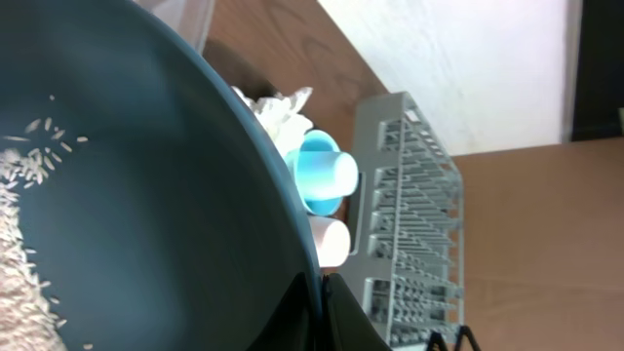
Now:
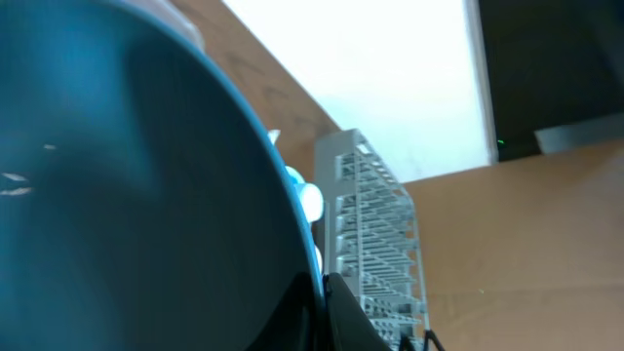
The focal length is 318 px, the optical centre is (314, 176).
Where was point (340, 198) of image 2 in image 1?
[380, 170]
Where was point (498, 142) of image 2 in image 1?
[575, 118]
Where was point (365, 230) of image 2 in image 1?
[403, 207]
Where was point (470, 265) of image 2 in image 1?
[518, 253]
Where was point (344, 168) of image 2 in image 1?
[388, 136]
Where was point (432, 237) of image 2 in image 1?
[478, 218]
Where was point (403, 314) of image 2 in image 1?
[436, 297]
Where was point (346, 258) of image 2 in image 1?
[380, 236]
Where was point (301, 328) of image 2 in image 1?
on the gripper
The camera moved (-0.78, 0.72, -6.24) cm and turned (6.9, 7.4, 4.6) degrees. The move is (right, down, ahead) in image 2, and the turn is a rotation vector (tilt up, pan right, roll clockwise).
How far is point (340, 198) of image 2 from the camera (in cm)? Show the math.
Same point in image 1: (380, 170)
Lens distortion: small
With the camera's turn undone = (380, 170) rotated by (-6.9, -7.4, -4.6) degrees = (339, 205)
Shift in y = 205 - 198 = 7 px, too small to triangulate
Depth: about 63.3 cm
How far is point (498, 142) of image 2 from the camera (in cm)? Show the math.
Same point in image 1: (575, 118)
Lens distortion: small
With the camera's turn undone = (575, 118) rotated by (-6.9, -7.4, -4.6) degrees = (506, 143)
Shift in x = 506 - 498 = 8 px, too small to triangulate
Depth: about 98.8 cm
